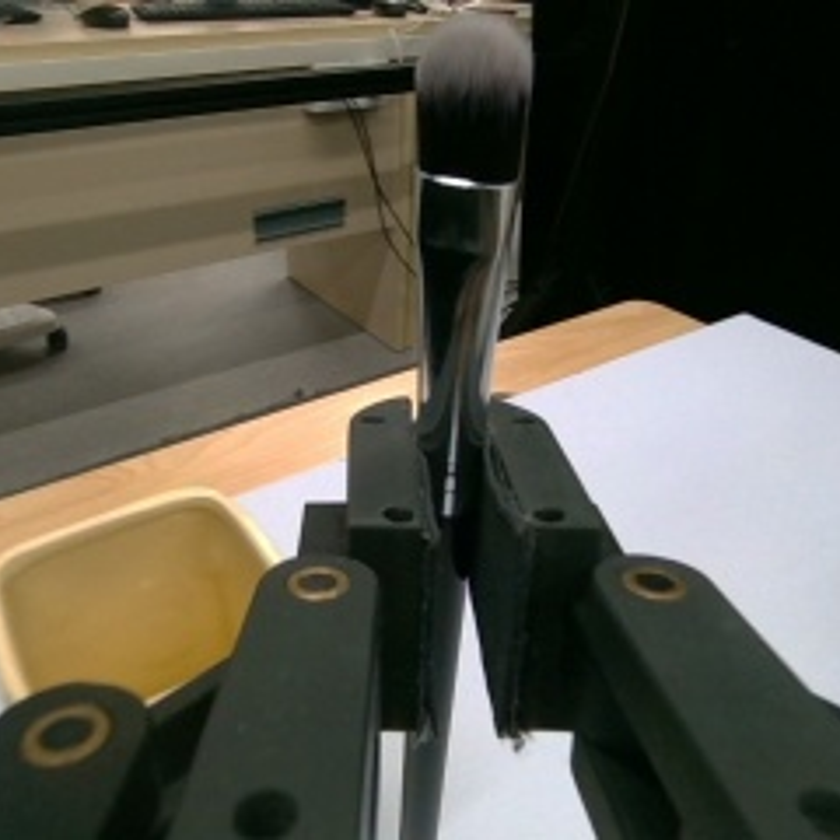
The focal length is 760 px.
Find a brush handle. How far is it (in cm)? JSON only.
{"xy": [470, 211], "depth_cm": 8.0}
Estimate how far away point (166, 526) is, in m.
0.26
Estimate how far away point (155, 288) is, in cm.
216.8
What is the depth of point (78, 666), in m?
0.26
